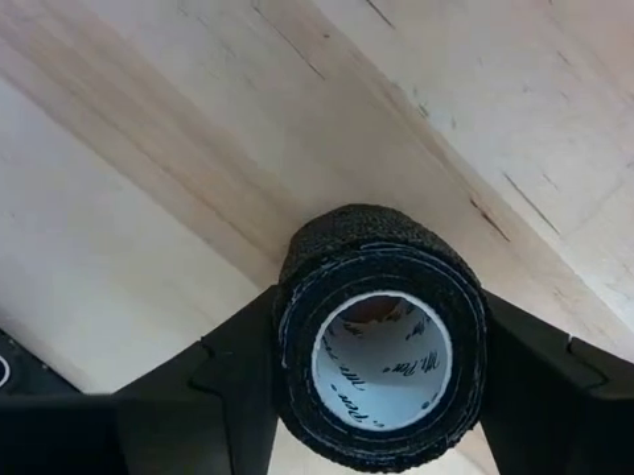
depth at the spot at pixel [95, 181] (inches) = 5.3
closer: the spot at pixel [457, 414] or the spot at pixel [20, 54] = spot at pixel [457, 414]
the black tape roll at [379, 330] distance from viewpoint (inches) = 5.0
